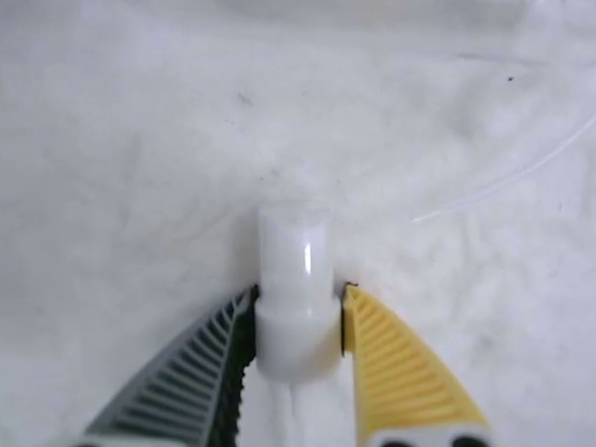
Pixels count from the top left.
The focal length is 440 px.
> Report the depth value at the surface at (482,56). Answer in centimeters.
12.0 cm.
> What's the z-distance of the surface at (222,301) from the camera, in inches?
The surface at (222,301) sits about 5.0 in away.
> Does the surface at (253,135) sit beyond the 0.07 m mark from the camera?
Yes.
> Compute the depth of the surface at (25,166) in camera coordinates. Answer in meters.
Its depth is about 0.111 m.
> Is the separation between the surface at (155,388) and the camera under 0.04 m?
No.
